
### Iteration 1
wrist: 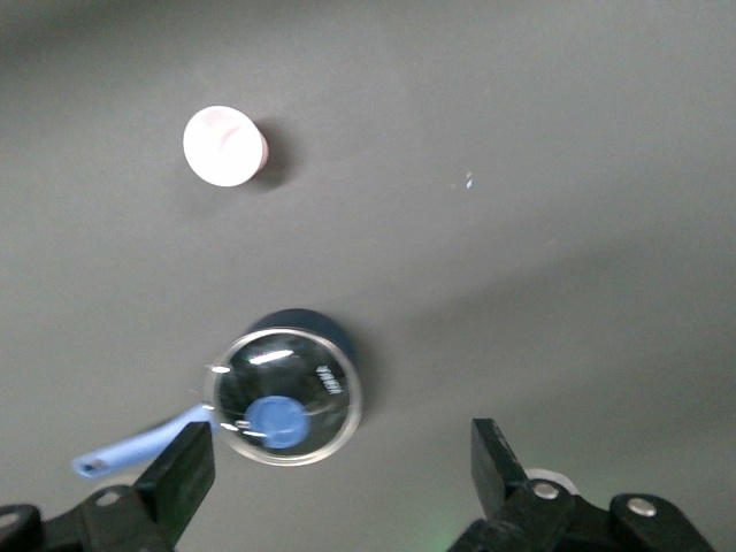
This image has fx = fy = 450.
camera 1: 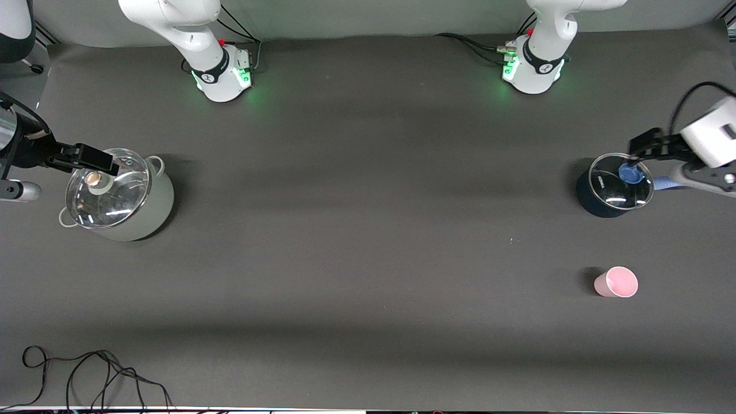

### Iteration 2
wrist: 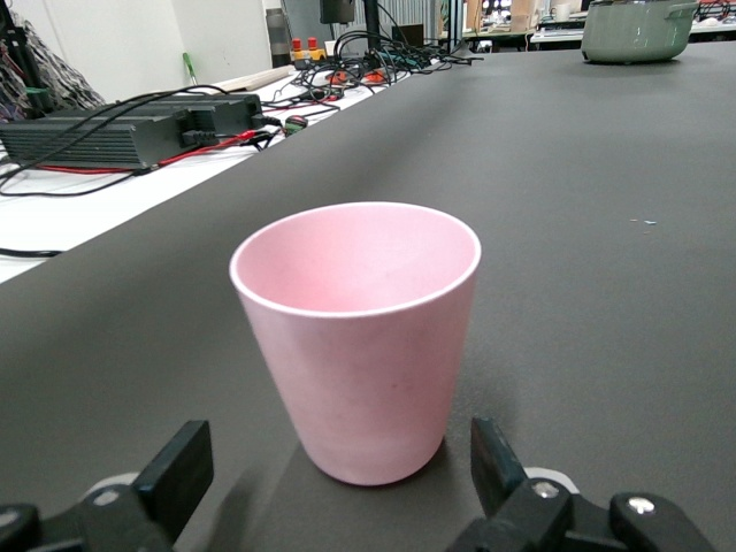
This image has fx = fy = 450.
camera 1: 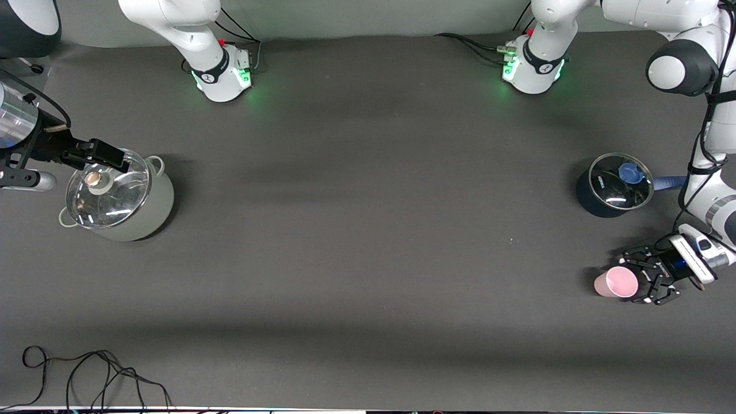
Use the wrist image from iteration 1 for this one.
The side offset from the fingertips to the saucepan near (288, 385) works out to 0.08 m to the left.
